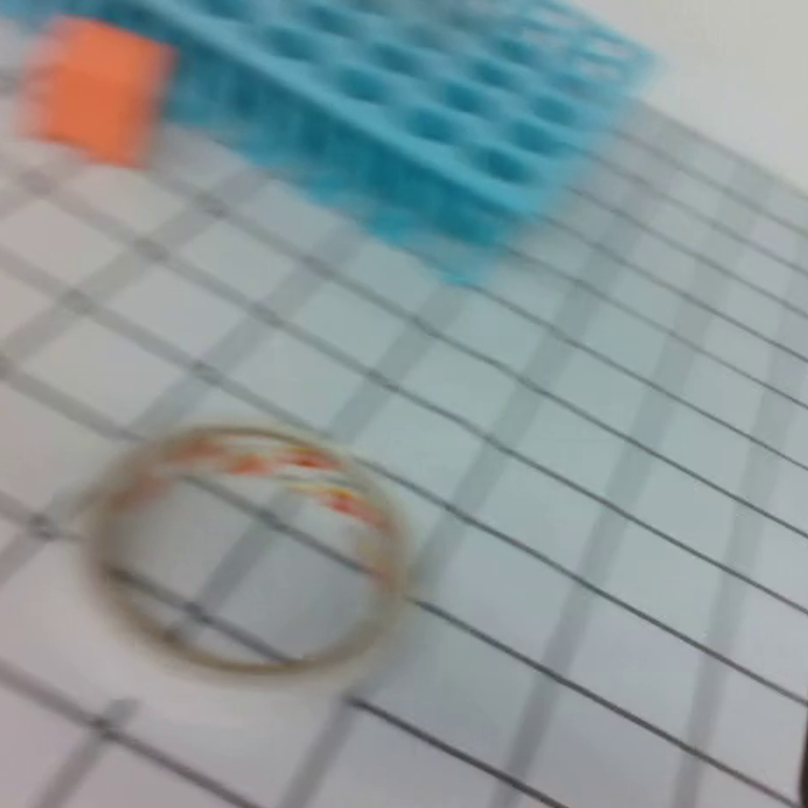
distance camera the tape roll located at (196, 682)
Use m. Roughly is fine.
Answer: 0.25m
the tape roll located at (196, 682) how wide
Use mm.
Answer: 82mm
